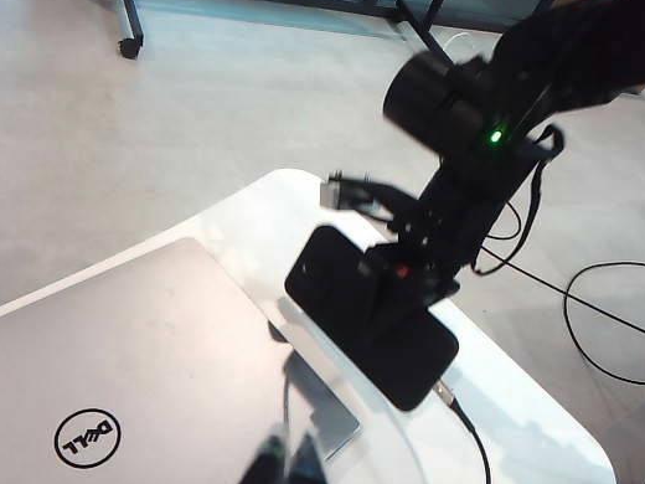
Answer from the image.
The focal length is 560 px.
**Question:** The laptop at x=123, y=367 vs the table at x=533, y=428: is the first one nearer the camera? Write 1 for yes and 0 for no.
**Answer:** 1

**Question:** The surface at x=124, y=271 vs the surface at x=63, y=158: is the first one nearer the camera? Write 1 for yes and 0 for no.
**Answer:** 1

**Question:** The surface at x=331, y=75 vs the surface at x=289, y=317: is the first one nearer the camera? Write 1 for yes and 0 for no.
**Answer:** 0

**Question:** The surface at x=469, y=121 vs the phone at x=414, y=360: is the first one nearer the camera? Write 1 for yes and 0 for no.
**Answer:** 1

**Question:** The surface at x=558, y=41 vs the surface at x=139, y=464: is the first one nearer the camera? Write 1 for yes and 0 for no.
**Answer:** 1

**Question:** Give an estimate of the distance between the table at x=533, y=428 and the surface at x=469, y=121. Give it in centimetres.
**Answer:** 31.1 centimeters.

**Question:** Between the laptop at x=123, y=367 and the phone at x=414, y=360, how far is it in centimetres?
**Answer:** 22.2 centimeters.

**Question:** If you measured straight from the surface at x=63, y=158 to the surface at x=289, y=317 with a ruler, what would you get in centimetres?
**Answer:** 119.2 centimeters.

